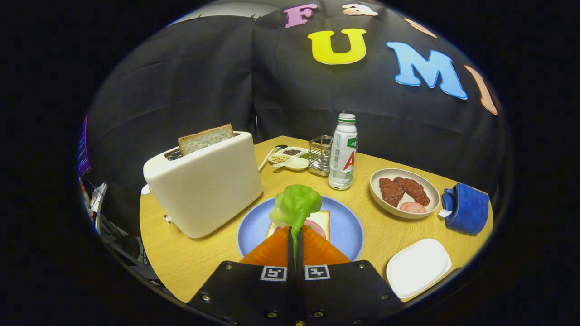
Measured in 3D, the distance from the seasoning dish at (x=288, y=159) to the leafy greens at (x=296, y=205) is 343 mm.
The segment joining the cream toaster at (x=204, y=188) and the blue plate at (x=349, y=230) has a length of 250 mm.
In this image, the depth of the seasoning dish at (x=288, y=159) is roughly 479 mm.
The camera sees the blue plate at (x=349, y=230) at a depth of 220 mm.
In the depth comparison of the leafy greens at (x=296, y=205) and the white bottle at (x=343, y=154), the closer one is the leafy greens.
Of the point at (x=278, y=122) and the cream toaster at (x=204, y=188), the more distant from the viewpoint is the point at (x=278, y=122).
